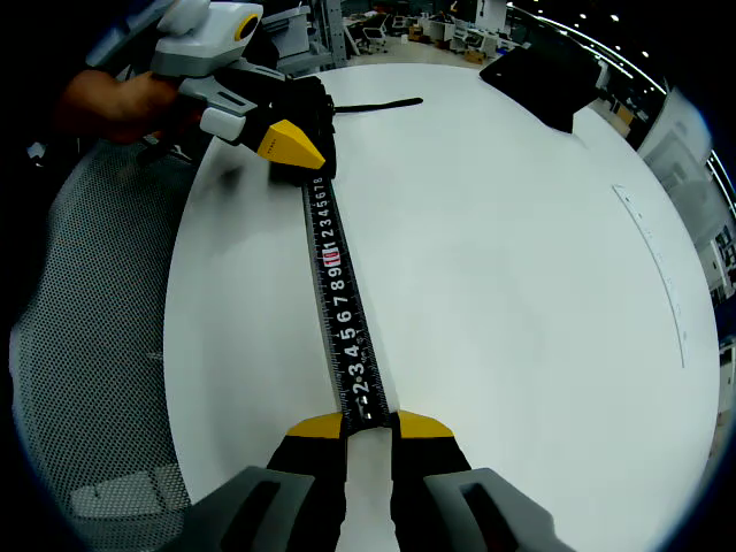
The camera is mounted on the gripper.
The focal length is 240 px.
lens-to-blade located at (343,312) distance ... 13.0 centimetres
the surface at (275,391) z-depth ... 13.4 centimetres
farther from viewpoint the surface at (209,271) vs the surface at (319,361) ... the surface at (209,271)
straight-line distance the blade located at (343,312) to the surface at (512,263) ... 12.8 centimetres
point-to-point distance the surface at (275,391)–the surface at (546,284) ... 20.7 centimetres
